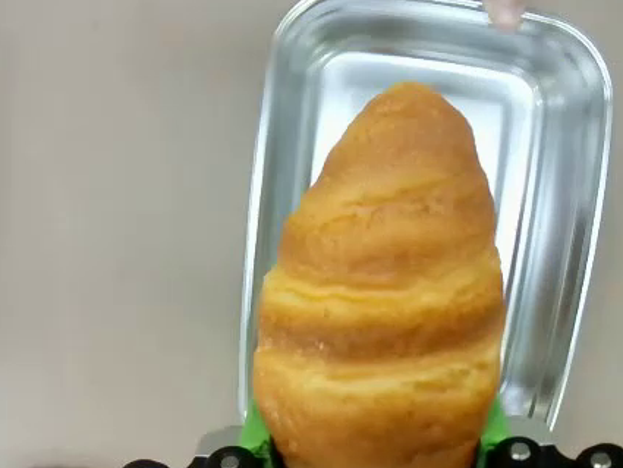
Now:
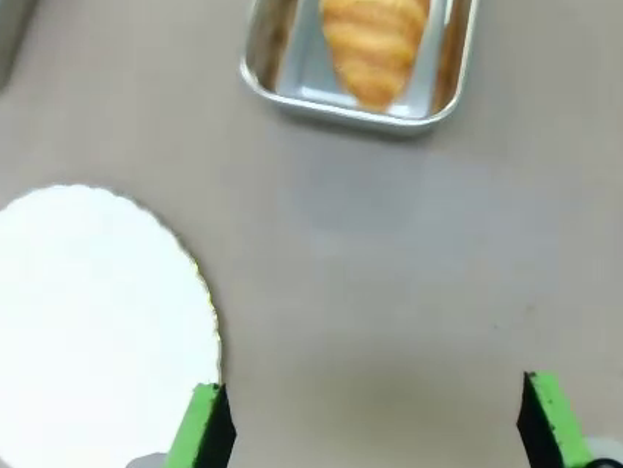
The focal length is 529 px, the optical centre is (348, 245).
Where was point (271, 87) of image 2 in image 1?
hidden
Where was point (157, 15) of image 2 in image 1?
[90, 234]
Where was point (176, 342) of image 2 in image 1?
out of view
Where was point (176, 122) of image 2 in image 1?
[163, 389]
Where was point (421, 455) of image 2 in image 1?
out of view
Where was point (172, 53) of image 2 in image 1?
[128, 295]
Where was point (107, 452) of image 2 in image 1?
out of view
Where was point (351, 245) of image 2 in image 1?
out of view
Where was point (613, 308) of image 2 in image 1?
out of view
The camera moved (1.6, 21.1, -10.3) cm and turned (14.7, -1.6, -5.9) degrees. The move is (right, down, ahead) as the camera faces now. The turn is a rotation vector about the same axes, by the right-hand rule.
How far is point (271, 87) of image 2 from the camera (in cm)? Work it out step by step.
Match in image 1: hidden, so can't triangulate
Depth by eye ≈ 32.5 cm
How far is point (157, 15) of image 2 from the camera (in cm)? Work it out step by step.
Match in image 1: (90, 234)
Lens distortion: too large to triangulate
Depth by eye ≈ 34.4 cm
